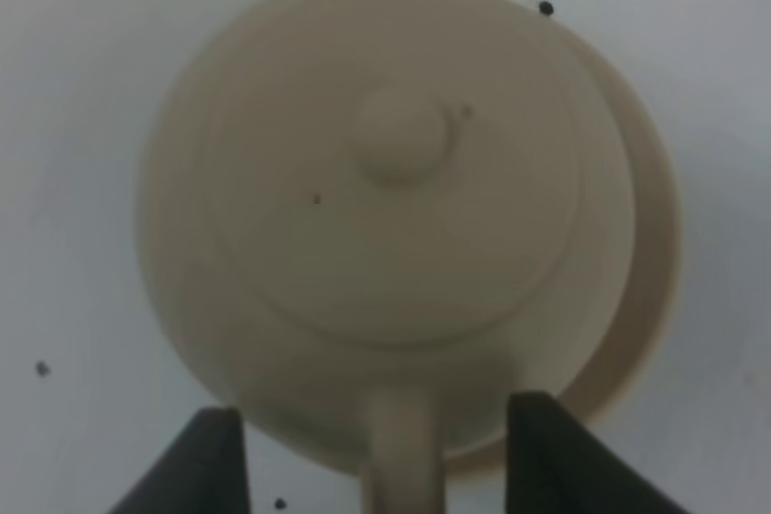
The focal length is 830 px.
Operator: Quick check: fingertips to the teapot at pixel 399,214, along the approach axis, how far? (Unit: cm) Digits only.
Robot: 5.2
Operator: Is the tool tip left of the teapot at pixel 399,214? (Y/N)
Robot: Y
